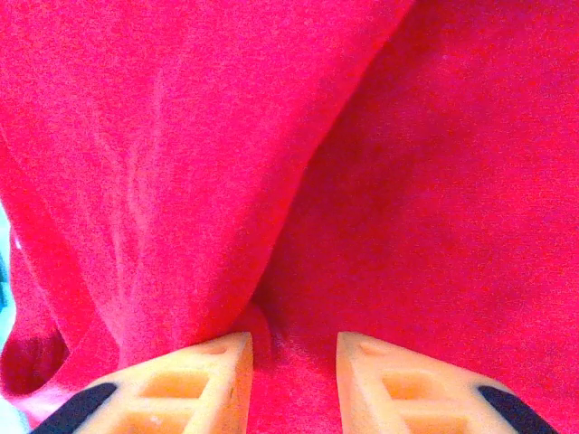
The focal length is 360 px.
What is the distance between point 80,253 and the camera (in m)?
0.131

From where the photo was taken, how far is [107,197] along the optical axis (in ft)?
0.399

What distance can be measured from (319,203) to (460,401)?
0.185 feet

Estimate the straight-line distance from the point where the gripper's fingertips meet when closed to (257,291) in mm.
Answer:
16

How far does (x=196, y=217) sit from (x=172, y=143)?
0.86 inches

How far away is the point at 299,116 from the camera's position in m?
0.082

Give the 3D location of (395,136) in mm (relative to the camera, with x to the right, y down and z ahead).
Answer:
(27, -20, 91)

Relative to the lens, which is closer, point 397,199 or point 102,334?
point 397,199

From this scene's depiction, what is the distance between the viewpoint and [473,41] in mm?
81

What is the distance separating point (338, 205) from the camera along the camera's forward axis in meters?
0.099

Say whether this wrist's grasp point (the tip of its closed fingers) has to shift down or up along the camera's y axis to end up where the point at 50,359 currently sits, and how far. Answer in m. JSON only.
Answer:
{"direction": "down", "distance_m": 0.036}

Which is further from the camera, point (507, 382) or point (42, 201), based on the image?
point (42, 201)

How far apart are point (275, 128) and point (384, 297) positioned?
2.15 inches

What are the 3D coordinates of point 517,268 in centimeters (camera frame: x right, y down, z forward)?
(5.8, 1.3, 9.0)

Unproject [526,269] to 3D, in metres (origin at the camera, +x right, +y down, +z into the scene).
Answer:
(0.060, 0.014, 0.090)

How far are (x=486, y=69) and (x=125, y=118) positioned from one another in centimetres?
10.2

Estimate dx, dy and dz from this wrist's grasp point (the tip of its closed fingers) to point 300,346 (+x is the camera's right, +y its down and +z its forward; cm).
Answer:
(0.2, 0.8, 0.7)

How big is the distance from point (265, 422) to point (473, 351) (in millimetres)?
63

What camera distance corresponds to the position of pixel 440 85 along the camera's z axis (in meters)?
0.086

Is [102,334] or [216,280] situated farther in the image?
[102,334]

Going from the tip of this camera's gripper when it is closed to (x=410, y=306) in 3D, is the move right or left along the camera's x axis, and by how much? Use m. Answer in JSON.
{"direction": "right", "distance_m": 0.032}

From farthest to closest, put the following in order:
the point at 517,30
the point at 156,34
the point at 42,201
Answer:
the point at 42,201, the point at 156,34, the point at 517,30

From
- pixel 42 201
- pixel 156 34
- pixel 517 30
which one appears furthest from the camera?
pixel 42 201

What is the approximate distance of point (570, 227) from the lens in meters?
0.086

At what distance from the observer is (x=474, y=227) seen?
9.2 cm

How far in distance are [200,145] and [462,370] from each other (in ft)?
0.250

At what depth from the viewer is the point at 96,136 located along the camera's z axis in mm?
117
